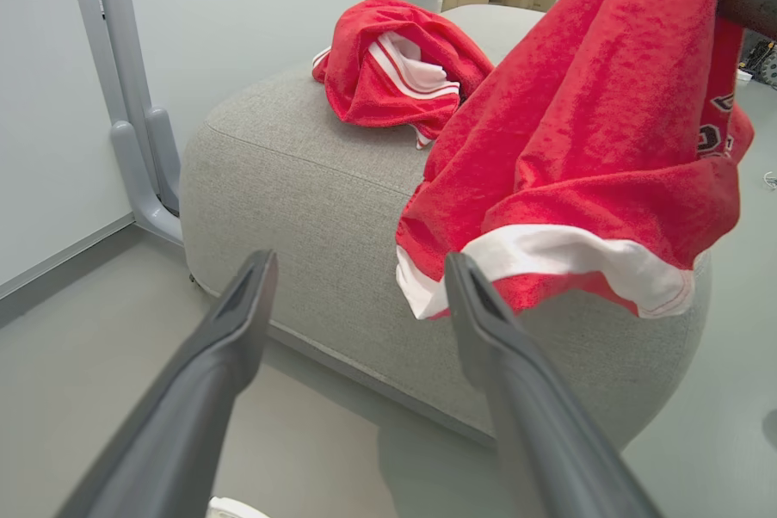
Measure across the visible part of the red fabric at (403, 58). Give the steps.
Real size ≈ 13.7 cm
Opposite edges: (350, 122), (439, 16)
Apparent size = √((439 - 350)² + (122 - 16)²) = 138 px
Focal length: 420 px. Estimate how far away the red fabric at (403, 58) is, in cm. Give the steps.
Distance = focal length · real size / apparent size = 420 · 13.7 / 138 = 41.7 cm
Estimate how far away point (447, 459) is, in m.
0.549
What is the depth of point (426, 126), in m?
0.396
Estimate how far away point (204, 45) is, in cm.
76.5
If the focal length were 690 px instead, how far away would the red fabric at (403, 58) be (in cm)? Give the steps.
Distance = focal length · real size / apparent size = 690 · 13.7 / 138 = 68.5 cm
